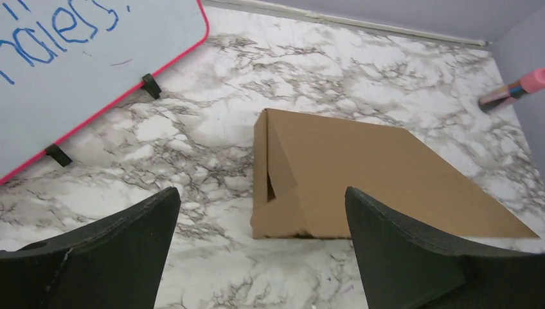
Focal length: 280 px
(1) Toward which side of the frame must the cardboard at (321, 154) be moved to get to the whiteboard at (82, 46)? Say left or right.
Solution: left
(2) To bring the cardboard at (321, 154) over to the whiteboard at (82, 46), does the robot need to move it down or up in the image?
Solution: up
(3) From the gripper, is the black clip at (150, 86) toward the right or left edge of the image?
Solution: left
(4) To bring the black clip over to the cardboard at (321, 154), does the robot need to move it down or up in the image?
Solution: down
